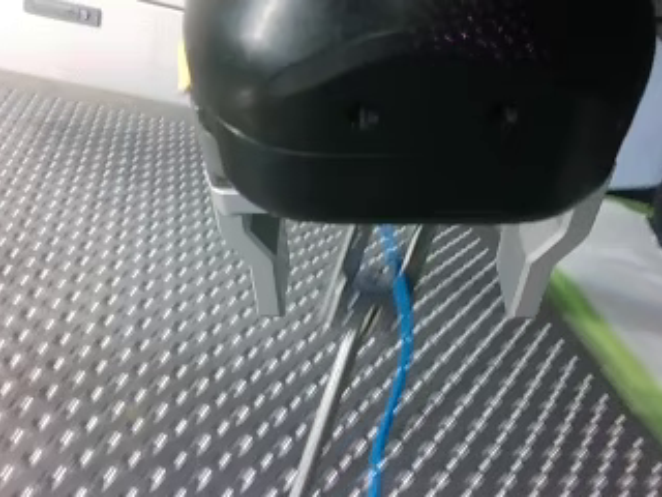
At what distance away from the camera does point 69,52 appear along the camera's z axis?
1.04 metres

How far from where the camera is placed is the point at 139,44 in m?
1.07

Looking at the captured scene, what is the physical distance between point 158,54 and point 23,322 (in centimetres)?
82.6

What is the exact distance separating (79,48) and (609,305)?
0.90 metres

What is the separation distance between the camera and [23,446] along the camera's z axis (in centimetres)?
27.3

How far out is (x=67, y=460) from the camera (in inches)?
10.72

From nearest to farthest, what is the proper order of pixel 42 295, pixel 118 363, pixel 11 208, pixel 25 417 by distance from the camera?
pixel 25 417
pixel 118 363
pixel 42 295
pixel 11 208

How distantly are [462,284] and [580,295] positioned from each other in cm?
12.7

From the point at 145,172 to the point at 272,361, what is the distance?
0.25 m

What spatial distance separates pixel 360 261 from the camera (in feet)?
0.71

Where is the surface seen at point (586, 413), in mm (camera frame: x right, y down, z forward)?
(165, 106, 400)

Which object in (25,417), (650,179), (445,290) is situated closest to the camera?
(25,417)

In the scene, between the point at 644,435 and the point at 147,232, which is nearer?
the point at 644,435

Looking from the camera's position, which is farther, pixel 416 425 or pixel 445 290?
pixel 445 290

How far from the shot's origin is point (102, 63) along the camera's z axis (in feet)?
3.46

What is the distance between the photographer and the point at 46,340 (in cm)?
33.3

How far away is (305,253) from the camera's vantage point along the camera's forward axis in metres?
0.49

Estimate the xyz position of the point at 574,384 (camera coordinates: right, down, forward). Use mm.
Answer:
(168, 93, 427)

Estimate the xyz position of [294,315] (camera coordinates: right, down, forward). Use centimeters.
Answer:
(-2.4, 4.4, 41.0)

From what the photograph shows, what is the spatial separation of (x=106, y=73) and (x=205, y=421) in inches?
34.91

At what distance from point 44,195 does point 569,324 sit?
415 mm

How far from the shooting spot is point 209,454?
0.29m

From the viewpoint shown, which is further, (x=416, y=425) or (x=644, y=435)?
(x=644, y=435)
